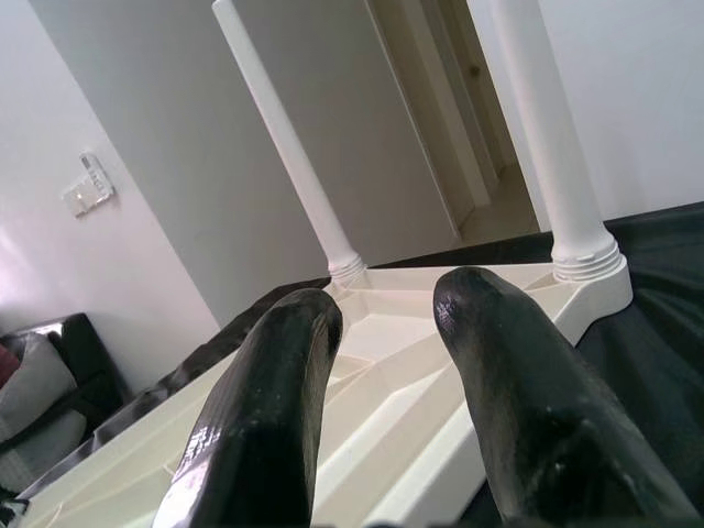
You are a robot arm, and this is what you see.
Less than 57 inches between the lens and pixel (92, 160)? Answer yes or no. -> yes
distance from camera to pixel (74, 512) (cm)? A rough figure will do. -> 39
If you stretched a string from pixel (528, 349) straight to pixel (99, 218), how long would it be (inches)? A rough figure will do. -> 46
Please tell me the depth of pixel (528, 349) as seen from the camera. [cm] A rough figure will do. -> 7
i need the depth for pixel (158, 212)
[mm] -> 959
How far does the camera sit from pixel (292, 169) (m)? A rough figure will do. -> 0.60
